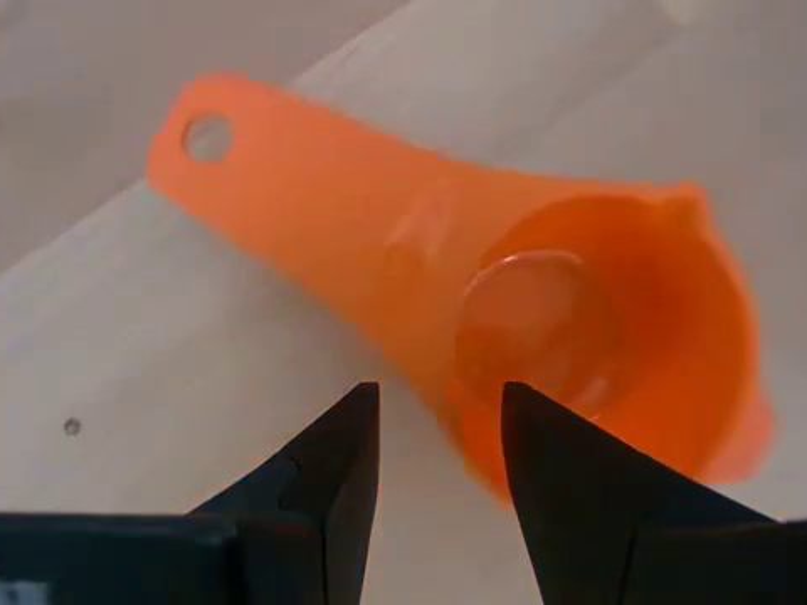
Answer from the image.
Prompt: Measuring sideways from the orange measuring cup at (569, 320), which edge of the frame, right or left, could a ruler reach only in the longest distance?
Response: left

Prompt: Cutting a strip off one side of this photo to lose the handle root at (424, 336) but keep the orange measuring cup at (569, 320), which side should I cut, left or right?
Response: left

